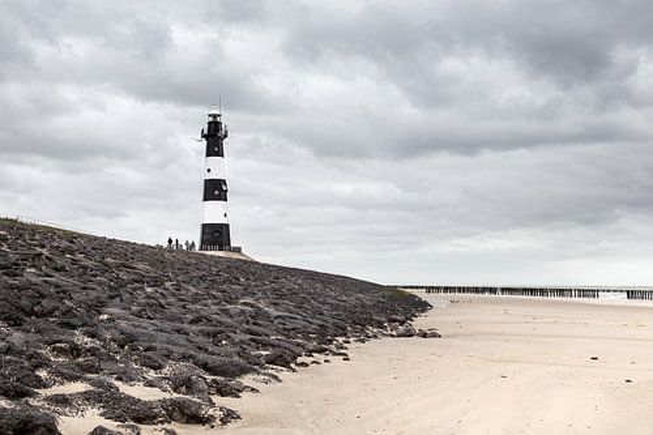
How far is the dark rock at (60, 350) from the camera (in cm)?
1043.0
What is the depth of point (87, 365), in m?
9.984
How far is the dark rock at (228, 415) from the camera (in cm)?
907.8
